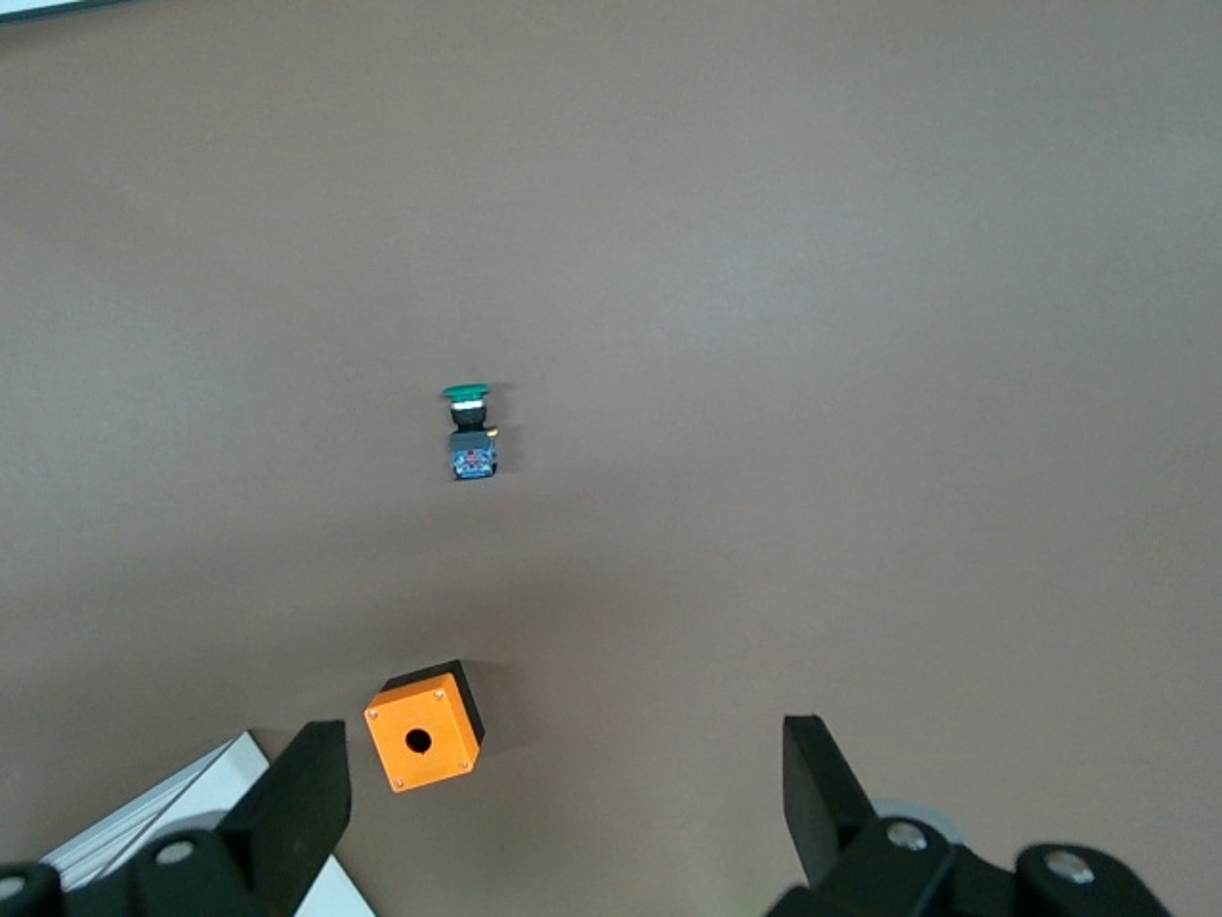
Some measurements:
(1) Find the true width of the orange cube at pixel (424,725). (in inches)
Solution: The orange cube at pixel (424,725): about 3.2 in.
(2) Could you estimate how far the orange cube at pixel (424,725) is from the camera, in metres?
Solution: Approximately 0.614 m.
